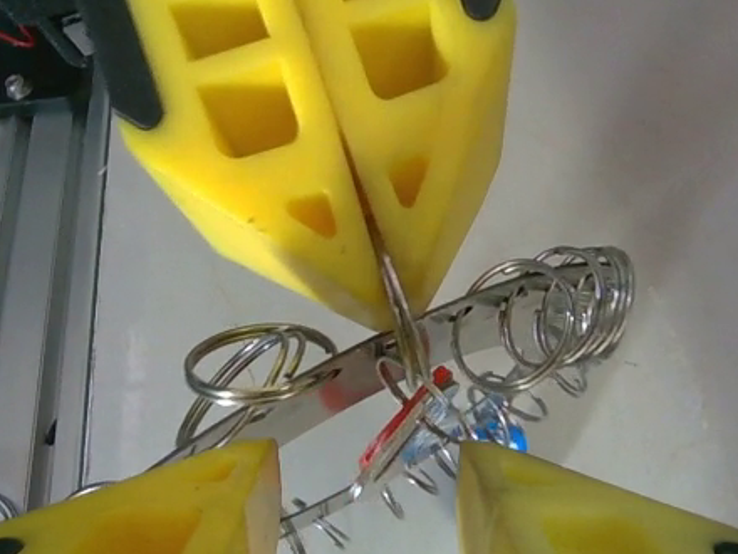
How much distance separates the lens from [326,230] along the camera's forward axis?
0.08 m

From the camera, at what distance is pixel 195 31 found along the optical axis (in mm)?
80

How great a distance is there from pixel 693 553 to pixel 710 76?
35.7 cm

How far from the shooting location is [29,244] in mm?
315

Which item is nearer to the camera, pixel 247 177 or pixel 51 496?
pixel 247 177

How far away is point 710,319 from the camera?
29.0 cm

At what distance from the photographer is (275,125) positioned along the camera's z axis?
0.08 meters

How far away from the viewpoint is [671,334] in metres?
0.29

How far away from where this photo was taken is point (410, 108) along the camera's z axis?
78mm

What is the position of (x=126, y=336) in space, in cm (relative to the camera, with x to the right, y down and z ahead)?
(-10.7, 2.6, 29.2)

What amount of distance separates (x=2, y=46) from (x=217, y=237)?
357mm

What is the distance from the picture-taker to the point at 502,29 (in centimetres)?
8.0

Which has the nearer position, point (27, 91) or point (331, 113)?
point (331, 113)

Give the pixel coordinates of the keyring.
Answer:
[416,355]

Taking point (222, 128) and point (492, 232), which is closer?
point (222, 128)

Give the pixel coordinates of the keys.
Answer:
(396, 433)

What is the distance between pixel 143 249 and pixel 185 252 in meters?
0.02

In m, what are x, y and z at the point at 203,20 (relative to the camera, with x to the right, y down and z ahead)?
(-0.021, -0.032, 0.080)

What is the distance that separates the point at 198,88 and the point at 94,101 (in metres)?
0.32
